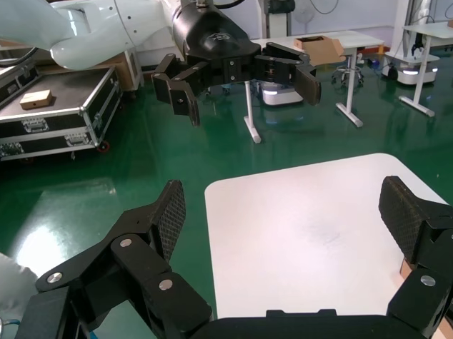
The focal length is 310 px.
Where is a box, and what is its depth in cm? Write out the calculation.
Position in the image: (324, 49)
Edge pixels: (318, 36), (321, 63)
Span in pixels = √((321 − 318)² + (63 − 36)²) = 27 px
Real span ≈ 19.7 cm
Depth = focal length × real span ÷ span in pixels = 310 × 19.7 ÷ 27 = 226.2 cm
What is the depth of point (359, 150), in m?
2.45
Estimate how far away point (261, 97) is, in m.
3.48
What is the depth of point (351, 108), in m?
3.11
